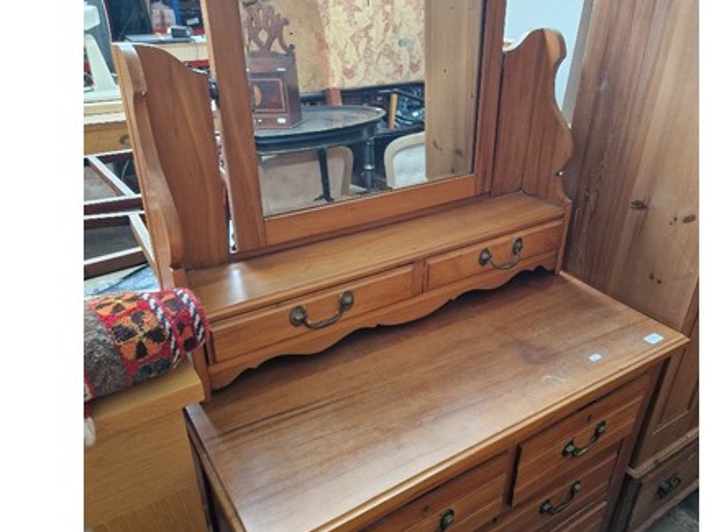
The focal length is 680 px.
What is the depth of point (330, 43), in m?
1.352
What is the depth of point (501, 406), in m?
1.331
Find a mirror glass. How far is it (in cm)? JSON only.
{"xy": [358, 82], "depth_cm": 141.9}
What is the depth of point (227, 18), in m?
1.197
